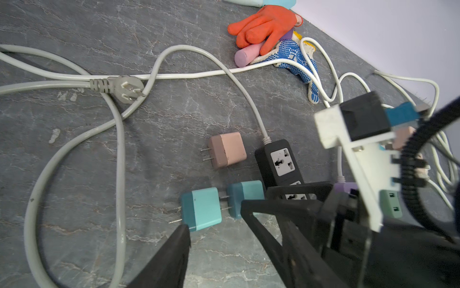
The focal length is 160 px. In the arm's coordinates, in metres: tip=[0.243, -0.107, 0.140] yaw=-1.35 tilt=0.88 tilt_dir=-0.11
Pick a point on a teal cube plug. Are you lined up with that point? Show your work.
Teal cube plug: pixel (202, 215)
Going straight down, the gripper lands at: (197, 221)
Gap right in the picture: about 0.004 m
Gap up in the picture: about 0.005 m
Picture right, in the arm's axes = (cos(yaw), sin(yaw)) = (cos(-1.35), sin(-1.35)) = (0.219, -0.976)
Picture up, in the arm's axes = (-sin(yaw), cos(yaw)) = (0.976, 0.219)
Move = gap right * picture right + gap up * picture up = 0.004 * (0.219, -0.976) + 0.005 * (0.976, 0.219) = (0.006, -0.003) m
New position = tip + move = (0.243, -0.107) + (0.006, -0.003) = (0.249, -0.110) m
Length of the move = sqrt(0.006^2 + (-0.003)^2) = 0.007 m
Lined up (within 0.02 m)? 0.007 < 0.02, so yes
